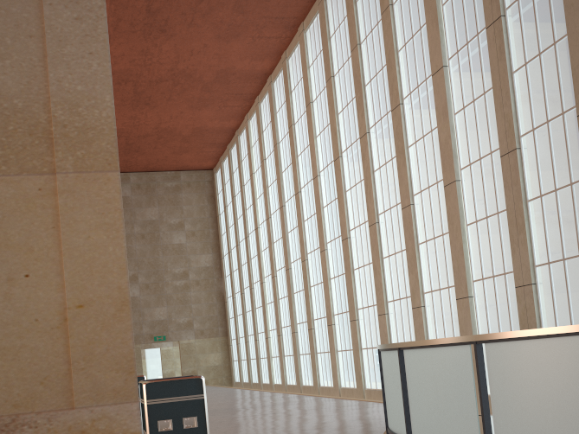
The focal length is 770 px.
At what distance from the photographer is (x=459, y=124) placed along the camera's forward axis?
912 inches

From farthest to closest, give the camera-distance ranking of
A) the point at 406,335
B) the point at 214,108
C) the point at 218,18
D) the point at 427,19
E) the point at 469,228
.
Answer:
1. the point at 214,108
2. the point at 218,18
3. the point at 406,335
4. the point at 427,19
5. the point at 469,228

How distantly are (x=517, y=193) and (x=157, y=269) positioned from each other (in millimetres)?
44039

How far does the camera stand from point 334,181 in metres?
34.4

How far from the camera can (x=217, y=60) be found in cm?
4105

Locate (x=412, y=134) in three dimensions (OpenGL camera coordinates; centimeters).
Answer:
(414, 275, -2639)

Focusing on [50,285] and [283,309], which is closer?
[50,285]

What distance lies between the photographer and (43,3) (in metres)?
7.09

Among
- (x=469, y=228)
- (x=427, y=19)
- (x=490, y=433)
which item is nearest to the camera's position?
(x=490, y=433)

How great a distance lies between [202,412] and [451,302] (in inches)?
513

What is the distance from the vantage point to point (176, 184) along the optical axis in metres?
62.4

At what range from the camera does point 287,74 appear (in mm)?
40455

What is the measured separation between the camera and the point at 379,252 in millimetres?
29207

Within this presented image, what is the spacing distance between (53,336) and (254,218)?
42.8 meters

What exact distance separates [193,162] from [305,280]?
80.0 feet

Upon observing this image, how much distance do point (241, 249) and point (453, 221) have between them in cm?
3260

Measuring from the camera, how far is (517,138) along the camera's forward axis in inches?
789

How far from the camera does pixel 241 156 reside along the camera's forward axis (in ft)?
173

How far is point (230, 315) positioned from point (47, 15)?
53.9 metres

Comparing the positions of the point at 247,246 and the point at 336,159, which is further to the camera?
the point at 247,246

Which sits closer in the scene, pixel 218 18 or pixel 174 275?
pixel 218 18

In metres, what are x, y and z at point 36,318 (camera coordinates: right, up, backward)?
(-2.18, -0.88, -6.55)

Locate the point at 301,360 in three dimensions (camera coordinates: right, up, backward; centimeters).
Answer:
(66, -777, -4082)
